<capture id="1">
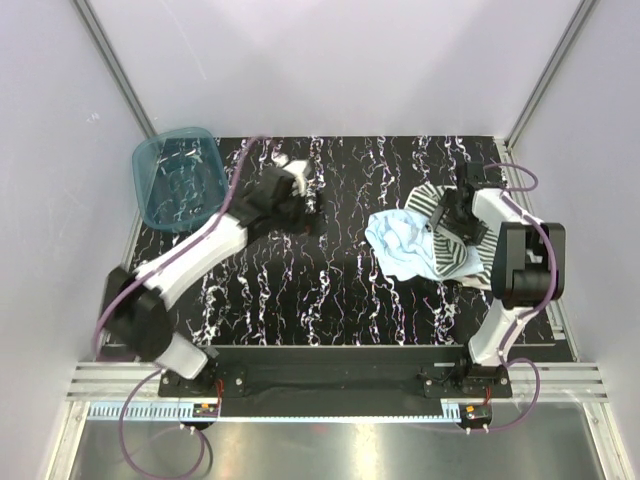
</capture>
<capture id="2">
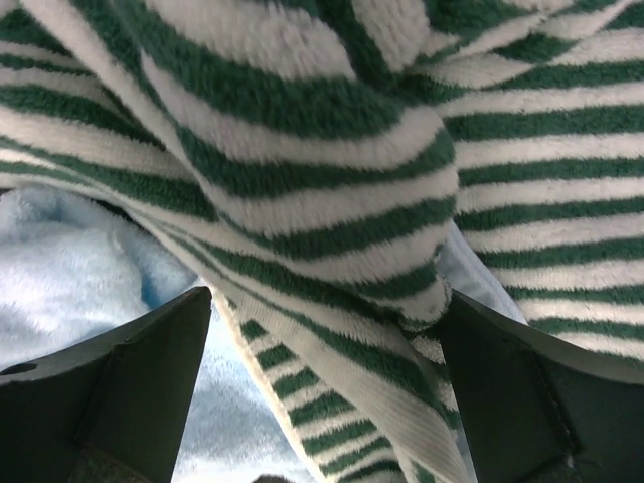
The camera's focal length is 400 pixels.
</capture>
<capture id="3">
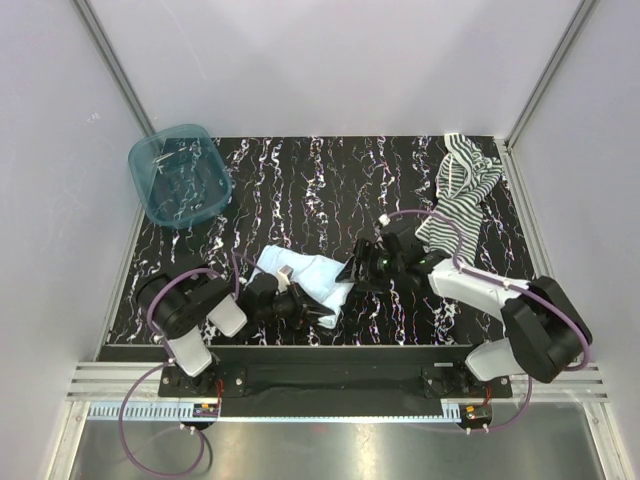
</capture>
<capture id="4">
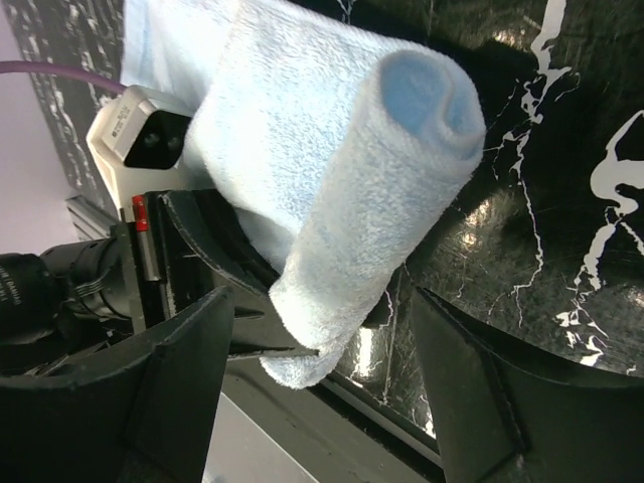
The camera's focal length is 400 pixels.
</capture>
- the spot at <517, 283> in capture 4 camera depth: 163 mm.
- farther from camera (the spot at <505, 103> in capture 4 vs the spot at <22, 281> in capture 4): The spot at <22, 281> in capture 4.
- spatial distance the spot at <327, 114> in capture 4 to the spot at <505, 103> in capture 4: 72 mm.
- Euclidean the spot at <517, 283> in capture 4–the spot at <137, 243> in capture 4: 195 mm.
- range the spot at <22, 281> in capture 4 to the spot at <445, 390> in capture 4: 239 mm.
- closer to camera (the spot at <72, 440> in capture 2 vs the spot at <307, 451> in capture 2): The spot at <72, 440> in capture 2.
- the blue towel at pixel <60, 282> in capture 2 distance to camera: 140 mm.
